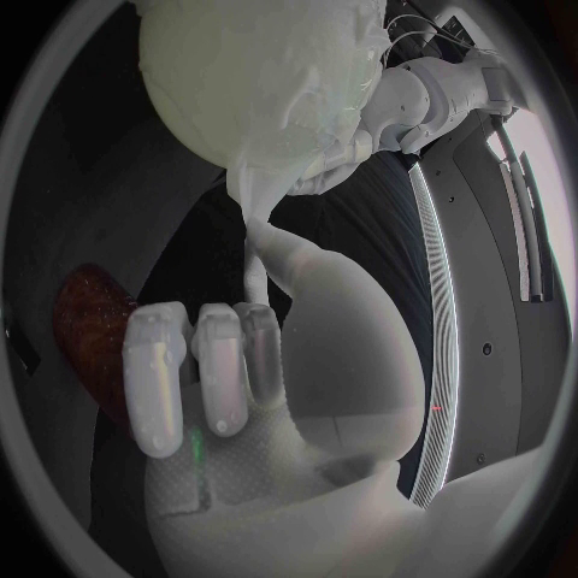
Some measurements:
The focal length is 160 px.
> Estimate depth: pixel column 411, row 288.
100.9 cm.
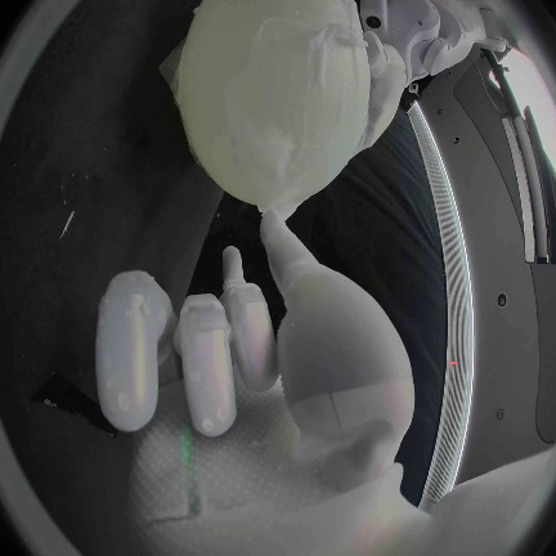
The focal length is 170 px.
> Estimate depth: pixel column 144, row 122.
8.2 cm.
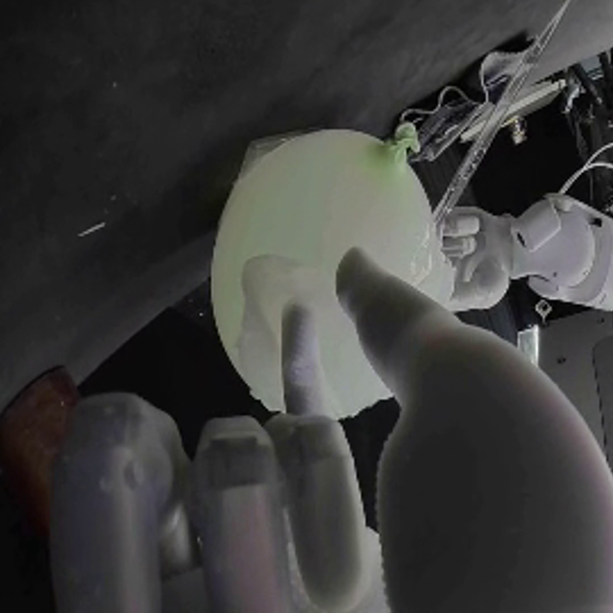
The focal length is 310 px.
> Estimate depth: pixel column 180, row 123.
12.0 cm.
